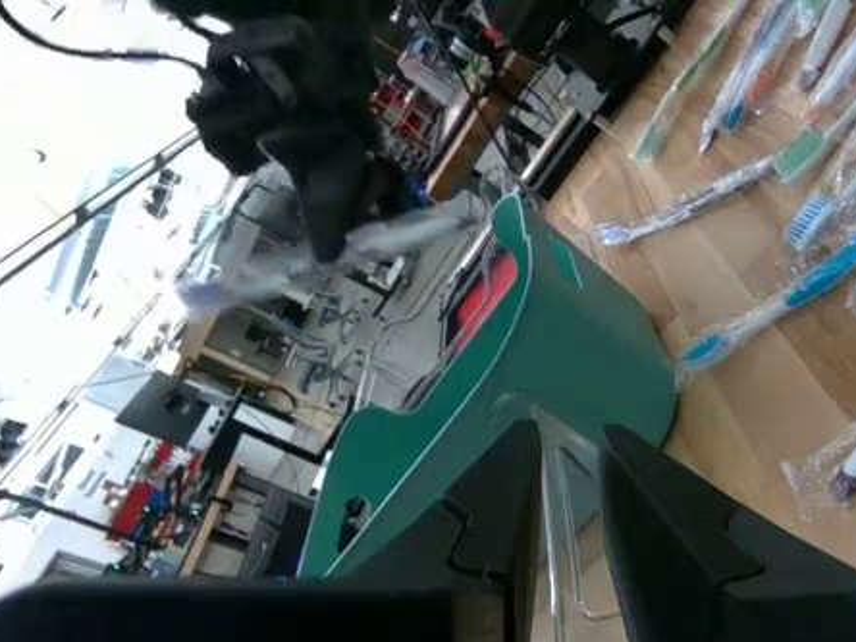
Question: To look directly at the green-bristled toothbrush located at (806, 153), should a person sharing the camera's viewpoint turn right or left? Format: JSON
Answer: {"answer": "right"}

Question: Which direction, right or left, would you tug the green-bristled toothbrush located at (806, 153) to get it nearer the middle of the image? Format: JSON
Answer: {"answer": "left"}

